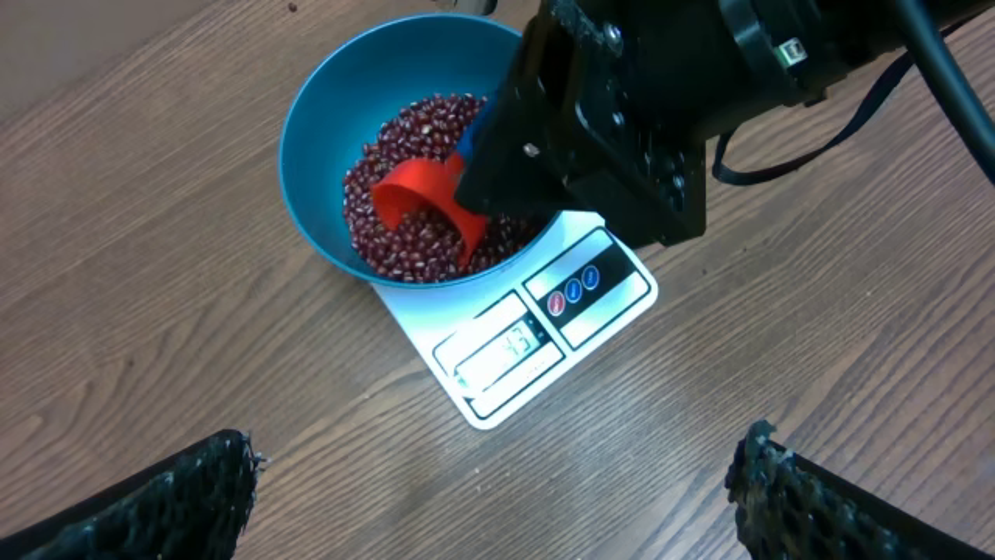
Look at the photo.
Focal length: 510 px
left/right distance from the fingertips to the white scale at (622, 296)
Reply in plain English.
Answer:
Roughly 8.1 centimetres right.
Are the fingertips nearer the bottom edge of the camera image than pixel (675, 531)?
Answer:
No.
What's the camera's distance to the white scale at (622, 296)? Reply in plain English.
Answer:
Estimated at 33.3 centimetres.
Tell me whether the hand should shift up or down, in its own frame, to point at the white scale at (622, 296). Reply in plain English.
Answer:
Move down.
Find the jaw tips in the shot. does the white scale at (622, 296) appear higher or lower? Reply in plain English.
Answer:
In the shot, the white scale at (622, 296) appears higher than the jaw tips.
